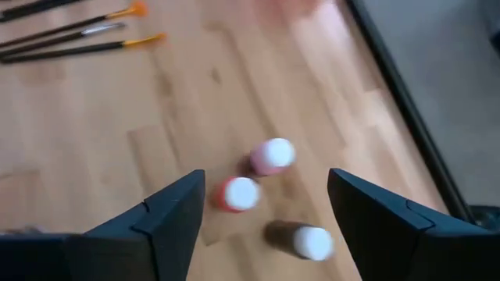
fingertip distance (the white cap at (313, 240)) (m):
0.137
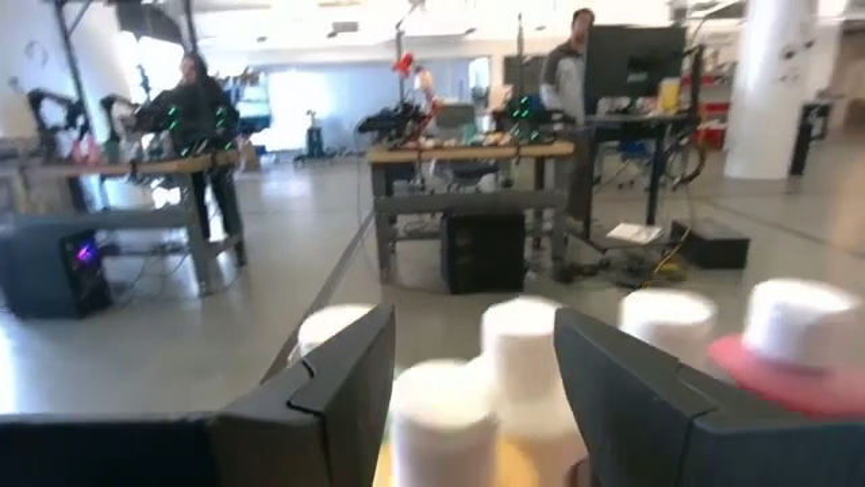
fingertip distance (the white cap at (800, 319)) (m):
0.118
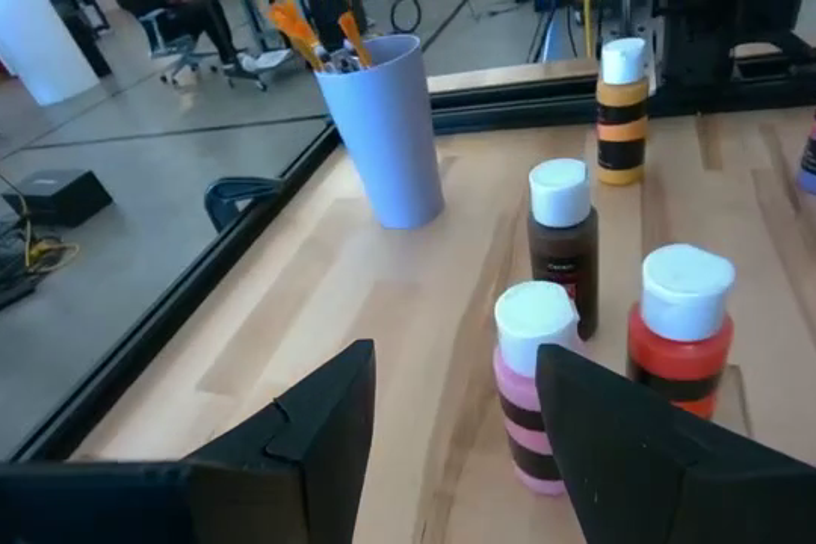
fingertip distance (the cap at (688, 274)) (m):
0.094
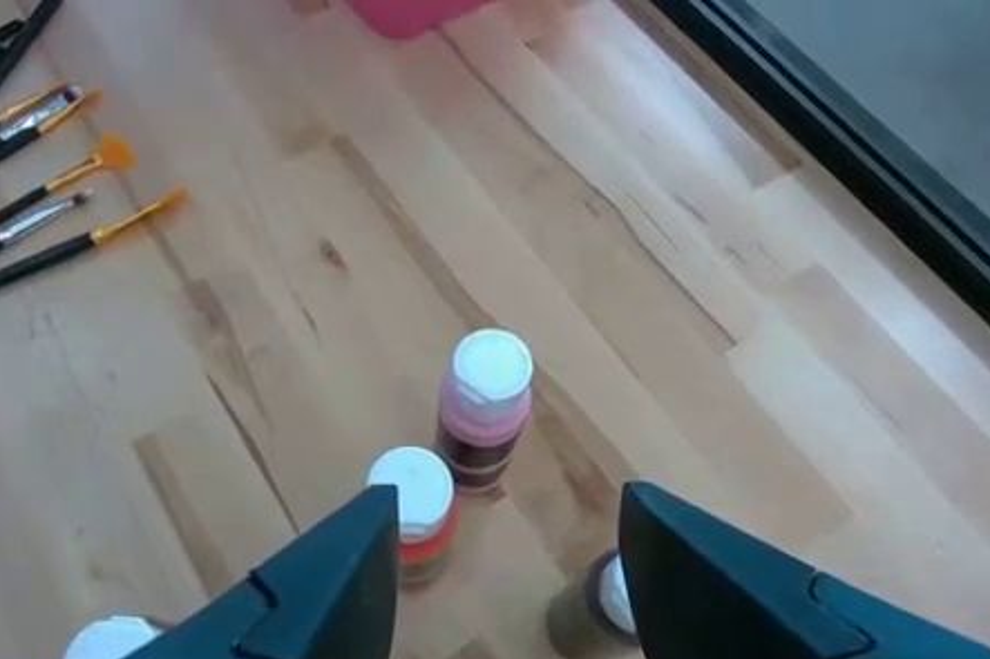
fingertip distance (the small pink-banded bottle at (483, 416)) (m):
0.139
